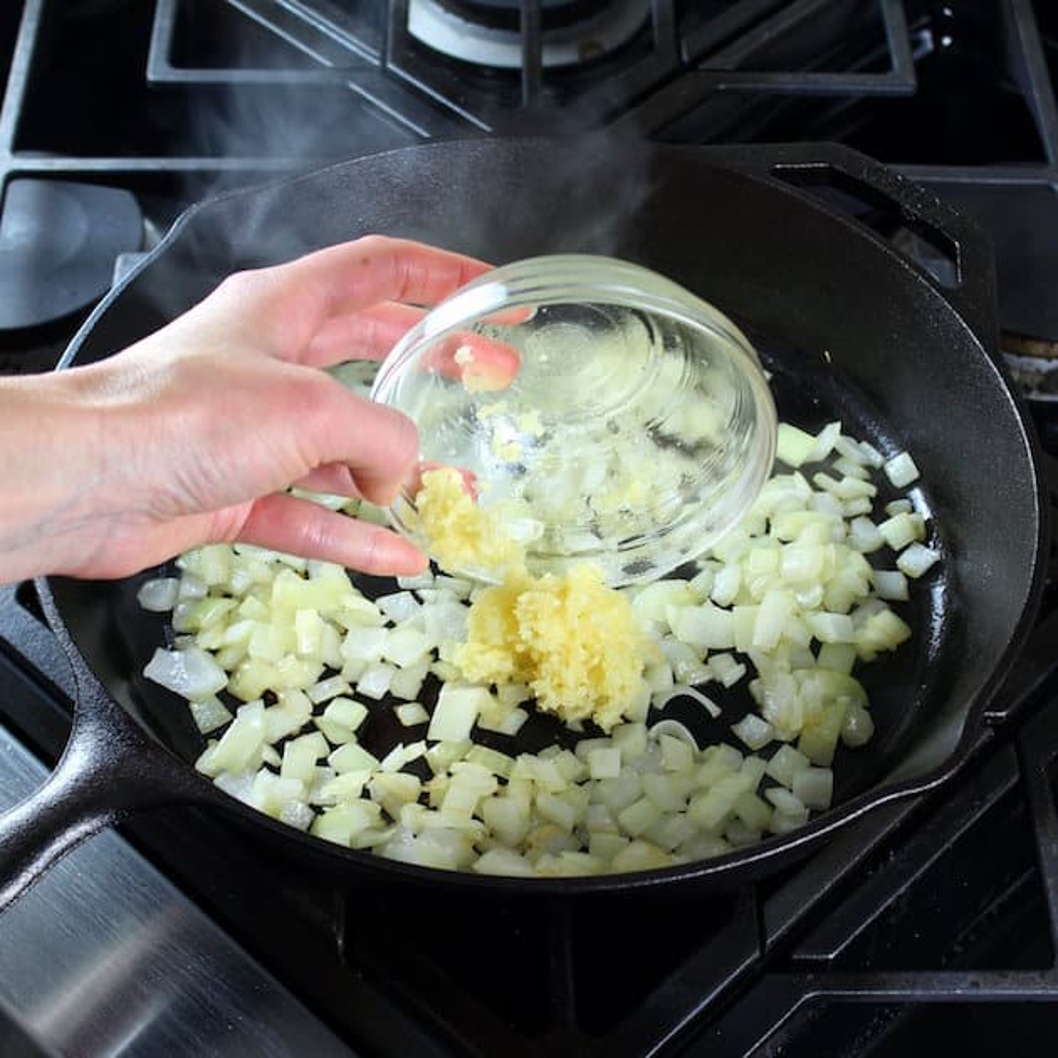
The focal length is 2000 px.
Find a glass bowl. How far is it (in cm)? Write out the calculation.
Position in the image: (586, 412)
Opposite edges: (392, 351), (768, 472)
Span in the image = √((768 − 392)² + (472 − 351)²) = 395 px
True span ≈ 10.8 cm
Distance from the camera = focal length × true span ÷ span in the image = 2000 × 10.8 ÷ 395 = 54.7 cm
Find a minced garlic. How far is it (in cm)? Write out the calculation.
Position in the image: (536, 615)
Opposite edges: (419, 494), (627, 709)
Span in the image = √((627 − 419)² + (709 − 494)²) = 299 px
True span ≈ 8.0 cm
Distance from the camera = focal length × true span ÷ span in the image = 2000 × 8.0 ÷ 299 = 53.5 cm
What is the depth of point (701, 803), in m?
0.530
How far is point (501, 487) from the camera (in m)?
0.554
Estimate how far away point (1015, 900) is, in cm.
53.7
